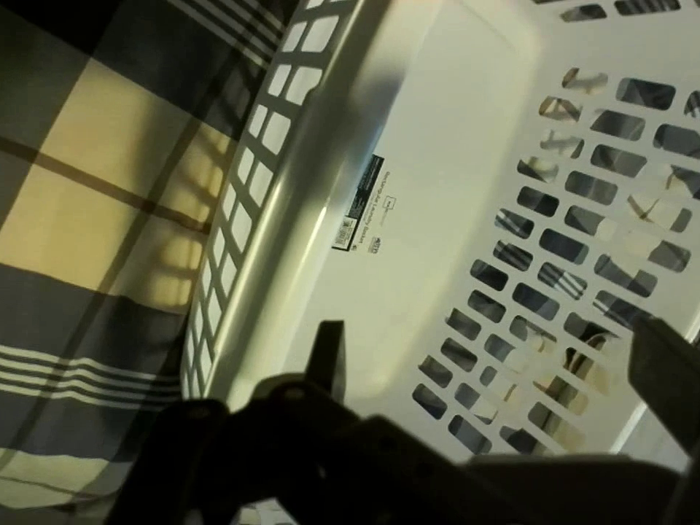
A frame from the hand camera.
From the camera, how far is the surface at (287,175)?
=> It's 24.3 cm away.
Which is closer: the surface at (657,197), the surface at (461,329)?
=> The surface at (657,197) is closer.
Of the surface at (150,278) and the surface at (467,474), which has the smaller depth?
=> The surface at (467,474), by the look of it.
